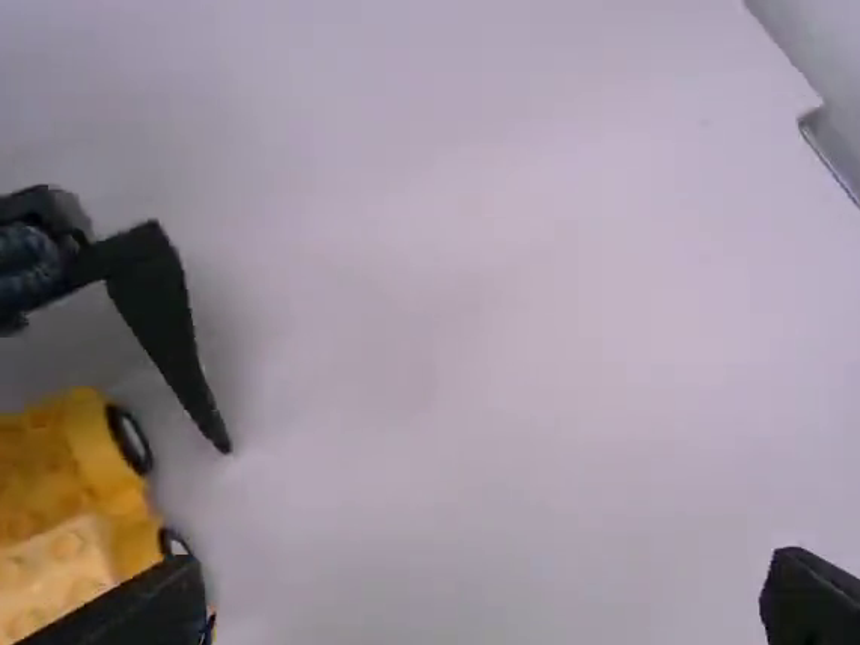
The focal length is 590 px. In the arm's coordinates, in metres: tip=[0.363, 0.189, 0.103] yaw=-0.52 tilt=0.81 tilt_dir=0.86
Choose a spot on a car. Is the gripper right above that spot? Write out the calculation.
Car: at (51, 469)
Where the gripper would land: (417, 580)
Offset right in the image ≈ -0.125 m
Offset up in the image ≈ 0.035 m
Image right, in the arm's axes = (cos(yaw), sin(yaw)) = (cos(-0.52), sin(-0.52)) = (0.868, -0.497)
Image up, in the arm's axes = (-sin(yaw), cos(yaw)) = (0.497, 0.868)
Move = offset right × image right + offset up × image up = -0.125 × (0.868, -0.497) + 0.035 × (0.497, 0.868) = (-0.091, 0.093) m
New position = tip + move = (0.363, 0.189) + (-0.091, 0.093) = (0.272, 0.282) m
Distance to move = √((-0.091)² + 0.093²) = 0.130 m
Lined up (within 0.02 m)? 0.130 ≥ 0.02, so no
